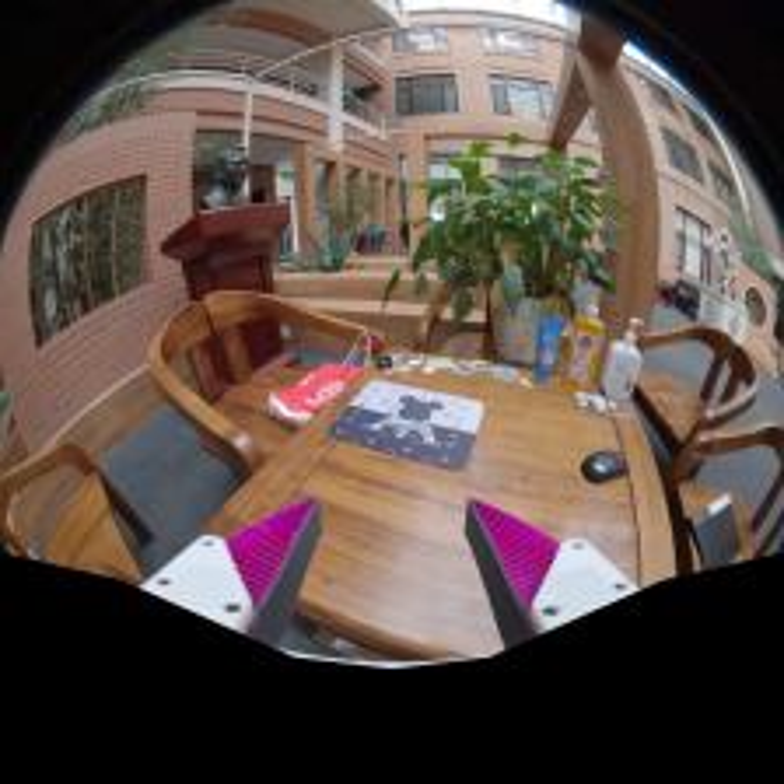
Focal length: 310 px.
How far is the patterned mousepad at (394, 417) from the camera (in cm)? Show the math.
Actual size ≈ 24.9 cm
Edge pixels: (347, 406), (472, 437)
Apparent size = √((472 − 347)² + (437 − 406)²) = 129 px
Depth = focal length × actual size / apparent size = 310 × 24.9 / 129 = 59.8 cm
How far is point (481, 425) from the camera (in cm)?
55.2
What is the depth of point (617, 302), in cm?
133.5
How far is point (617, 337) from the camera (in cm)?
142.5
